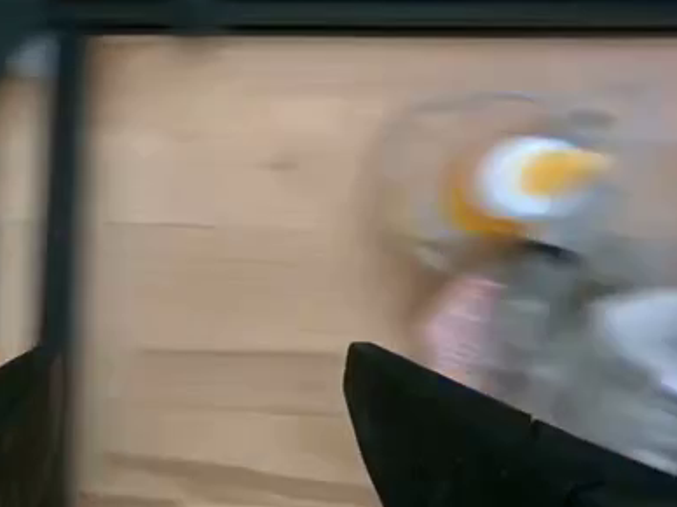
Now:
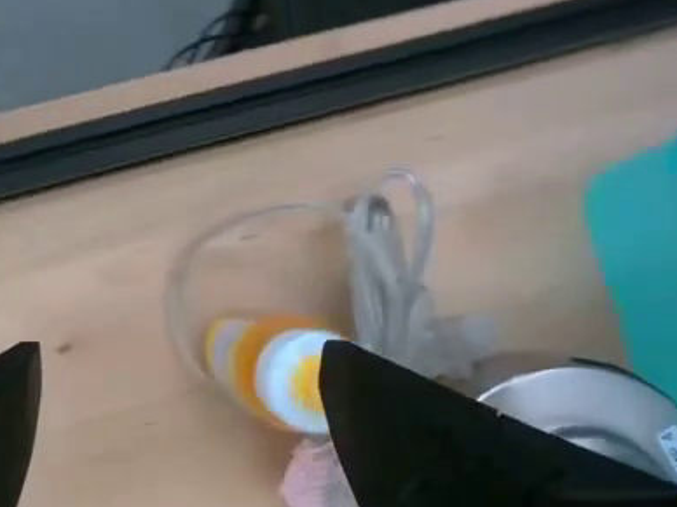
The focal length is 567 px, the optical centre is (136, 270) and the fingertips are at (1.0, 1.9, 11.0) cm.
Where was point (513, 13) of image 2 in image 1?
out of view
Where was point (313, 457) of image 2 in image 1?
[481, 291]
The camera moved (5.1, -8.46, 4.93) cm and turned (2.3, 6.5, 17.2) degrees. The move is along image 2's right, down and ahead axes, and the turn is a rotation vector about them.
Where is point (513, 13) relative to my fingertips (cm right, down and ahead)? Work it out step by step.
In image 1: out of view, so can't triangulate
Depth ≈ 22.5 cm
Right of the camera ≈ 15.2 cm
Down from the camera ≈ -10.4 cm
Offset = (right, down, depth) − fingertips = (15.2, -10.4, 22.5) − (1.0, 1.9, 11.0) = (14.2, -12.3, 11.5) cm
Between the fingers? no
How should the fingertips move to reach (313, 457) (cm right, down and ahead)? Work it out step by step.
In image 1: (481, 291)
Lens distortion: small
With the camera's turn undone = (481, 291) rotated by (-2.3, -6.5, -17.2) degrees = (393, 224)
Disparity in y = 224 − 457 = -233 px
Pixels from centre = 224 − 270 = -46 px
Depth = (focal length × move down − pixels from centre × move ahead) ÷ disparity = (567 × (-8.46) − (-46) × 4.93) ÷ (-233) = (-4796.82 − (-226.78)) ÷ (-233) = -4570.04 ÷ (-233) = 19.6 cm
Right of the camera = (x − centre x) × depth ÷ focal length = (313 − 136) × 19.6 ÷ 567 = 6.1 cm
Down from the camera = (y − centre y) × depth ÷ focal length = (457 − 270) × 19.6 ÷ 567 = 6.5 cm
Offset = (right, down, depth) − fingertips = (6.1, 6.5, 19.6) − (1.0, 1.9, 11.0) = (5.1, 4.6, 8.6) cm
Between the fingers? no
